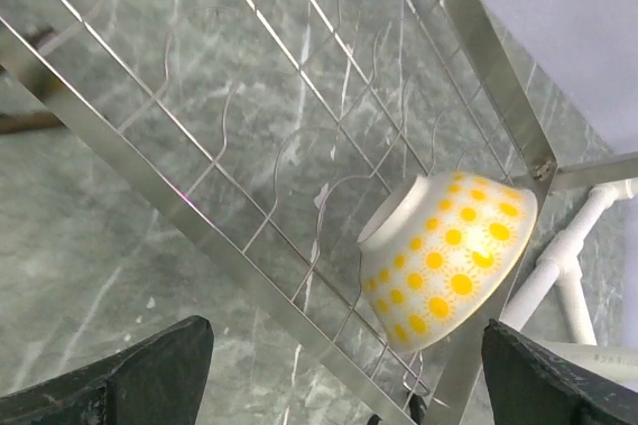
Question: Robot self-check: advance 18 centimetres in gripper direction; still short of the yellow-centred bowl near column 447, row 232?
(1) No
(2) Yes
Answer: (1) No

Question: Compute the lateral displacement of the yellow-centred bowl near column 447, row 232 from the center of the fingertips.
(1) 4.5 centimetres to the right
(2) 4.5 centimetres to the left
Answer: (1) 4.5 centimetres to the right

